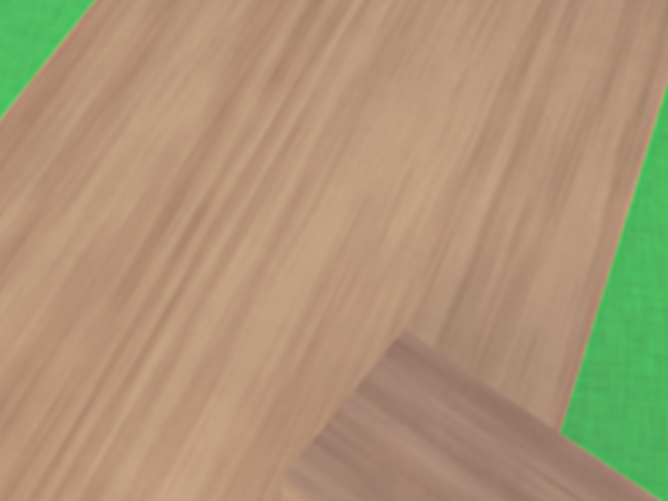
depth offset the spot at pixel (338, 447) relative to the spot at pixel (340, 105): -12 cm
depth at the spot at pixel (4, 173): 35 cm
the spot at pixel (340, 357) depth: 32 cm
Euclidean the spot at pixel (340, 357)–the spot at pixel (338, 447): 6 cm
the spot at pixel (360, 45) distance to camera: 40 cm
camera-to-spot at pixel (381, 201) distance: 35 cm
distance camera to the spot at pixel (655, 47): 41 cm
